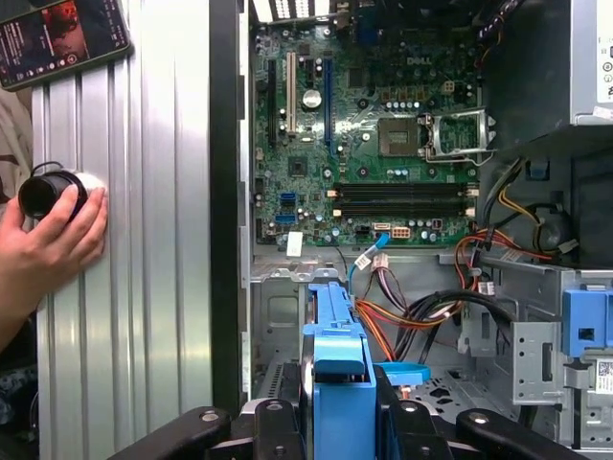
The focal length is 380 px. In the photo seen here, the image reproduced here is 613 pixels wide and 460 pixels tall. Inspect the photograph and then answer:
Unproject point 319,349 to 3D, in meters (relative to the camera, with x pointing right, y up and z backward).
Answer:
(0.005, -0.040, -0.133)

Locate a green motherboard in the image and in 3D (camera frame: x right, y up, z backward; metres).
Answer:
(369, 145), at (0.068, 0.098, -0.414)

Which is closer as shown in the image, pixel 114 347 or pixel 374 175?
pixel 374 175

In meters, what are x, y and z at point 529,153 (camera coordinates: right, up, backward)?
(0.220, 0.081, -0.372)

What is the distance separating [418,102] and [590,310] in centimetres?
25.9

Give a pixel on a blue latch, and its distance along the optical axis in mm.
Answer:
(583,327), 260 mm

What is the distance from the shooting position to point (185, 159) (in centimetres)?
44.2

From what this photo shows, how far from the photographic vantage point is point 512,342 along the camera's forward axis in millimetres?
272

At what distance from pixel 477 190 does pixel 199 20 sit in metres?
0.368

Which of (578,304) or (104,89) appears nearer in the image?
(578,304)

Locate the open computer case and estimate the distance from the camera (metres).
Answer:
(225,191), 0.265 metres

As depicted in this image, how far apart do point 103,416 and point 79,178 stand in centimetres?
28.5

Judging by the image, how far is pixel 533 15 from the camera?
0.314 metres

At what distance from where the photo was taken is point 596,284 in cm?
26.5

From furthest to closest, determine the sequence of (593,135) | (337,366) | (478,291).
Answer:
(478,291) → (593,135) → (337,366)

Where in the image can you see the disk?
(336, 356)

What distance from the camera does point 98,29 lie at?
43.1 cm

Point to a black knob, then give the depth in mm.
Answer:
[45,191], 400 mm

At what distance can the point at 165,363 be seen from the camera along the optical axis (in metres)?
0.448

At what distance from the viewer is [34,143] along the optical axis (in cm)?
44.8

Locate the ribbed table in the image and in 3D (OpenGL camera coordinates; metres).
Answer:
(145, 288), at (-0.191, -0.064, -0.447)

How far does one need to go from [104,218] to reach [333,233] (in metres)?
0.263

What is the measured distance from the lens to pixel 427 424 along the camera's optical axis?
101 mm
